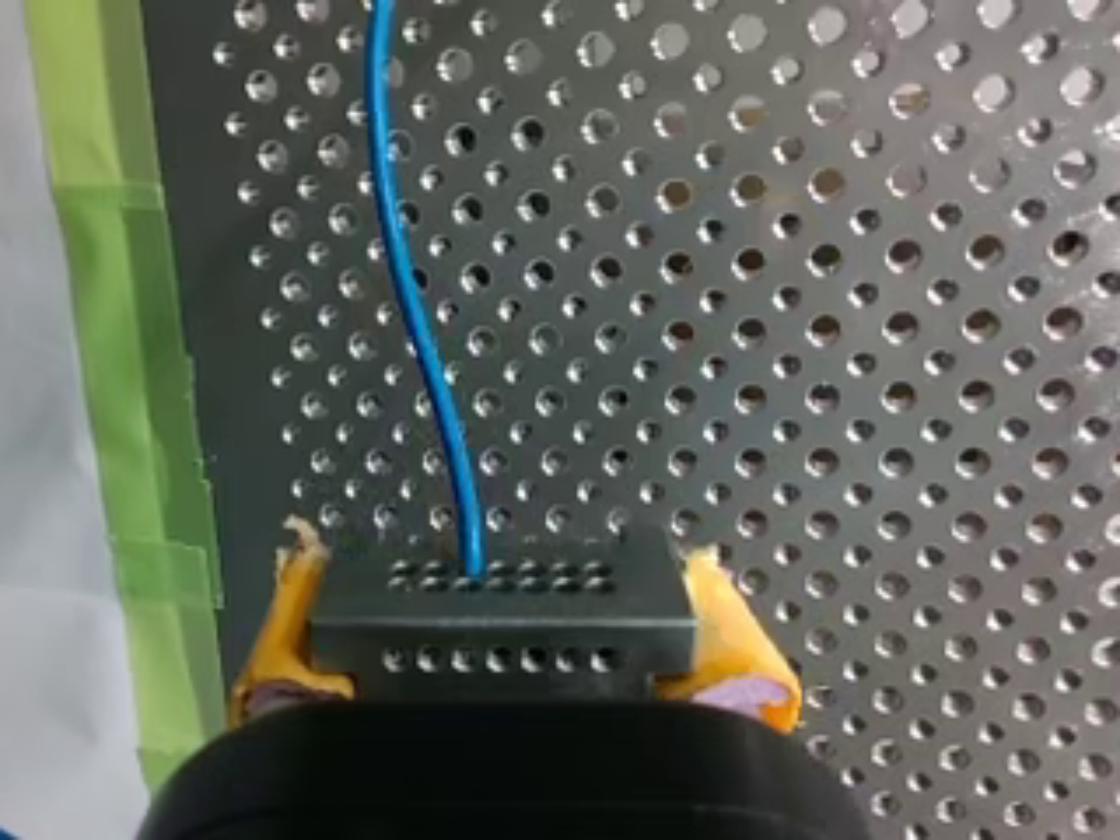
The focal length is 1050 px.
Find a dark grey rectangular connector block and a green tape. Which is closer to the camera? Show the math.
Dark grey rectangular connector block: pixel (568, 624), depth ≈ 11.5 cm
Green tape: pixel (138, 285), depth ≈ 35.0 cm
Compare the depths: 11.5 < 35.0
Closer to the camera: dark grey rectangular connector block
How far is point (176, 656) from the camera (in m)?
0.403
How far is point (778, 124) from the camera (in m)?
0.282
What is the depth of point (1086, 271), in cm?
27.6
